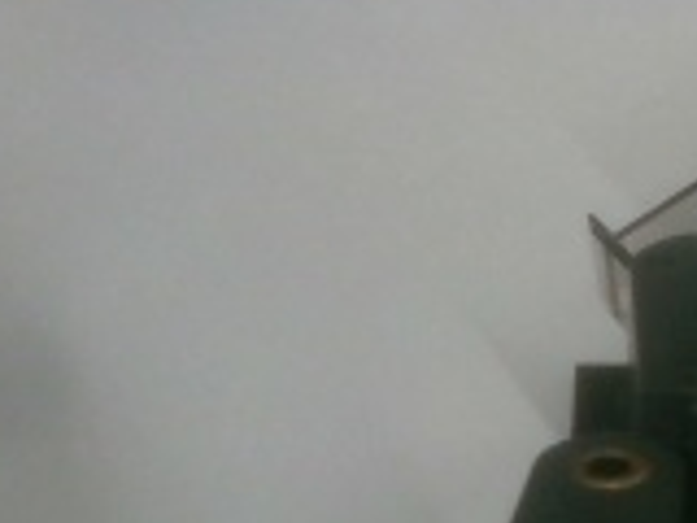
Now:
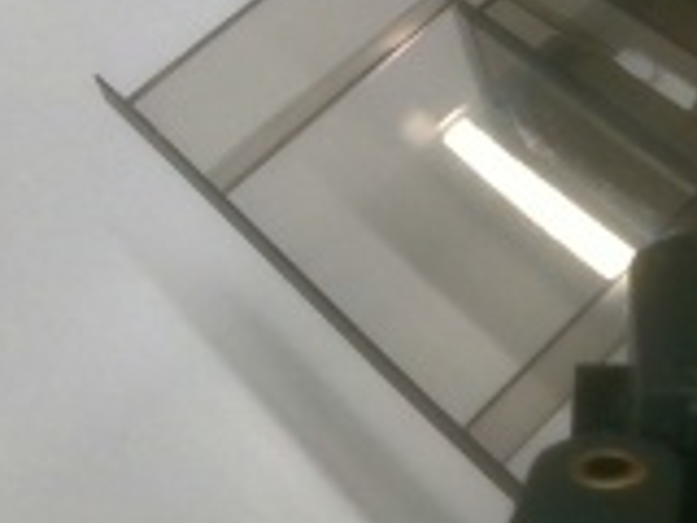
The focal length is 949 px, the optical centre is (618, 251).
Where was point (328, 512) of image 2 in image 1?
out of view
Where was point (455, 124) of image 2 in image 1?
out of view
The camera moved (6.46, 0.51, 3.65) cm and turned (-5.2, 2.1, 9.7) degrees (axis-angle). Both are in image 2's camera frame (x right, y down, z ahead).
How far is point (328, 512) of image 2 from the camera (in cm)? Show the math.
In image 1: out of view, so can't triangulate
Depth by eye ≈ 17.3 cm
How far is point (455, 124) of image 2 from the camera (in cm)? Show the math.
In image 1: out of view, so can't triangulate
Depth by eye ≈ 21.7 cm
